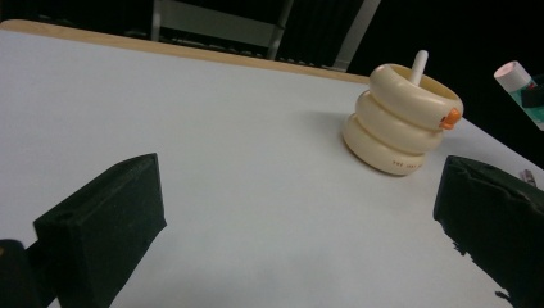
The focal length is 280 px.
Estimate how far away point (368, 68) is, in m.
1.44
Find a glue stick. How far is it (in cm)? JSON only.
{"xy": [518, 81], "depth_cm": 32.6}
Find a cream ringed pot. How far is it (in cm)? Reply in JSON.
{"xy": [403, 122], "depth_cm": 28.3}
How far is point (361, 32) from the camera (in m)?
2.69
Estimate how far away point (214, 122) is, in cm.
28.8
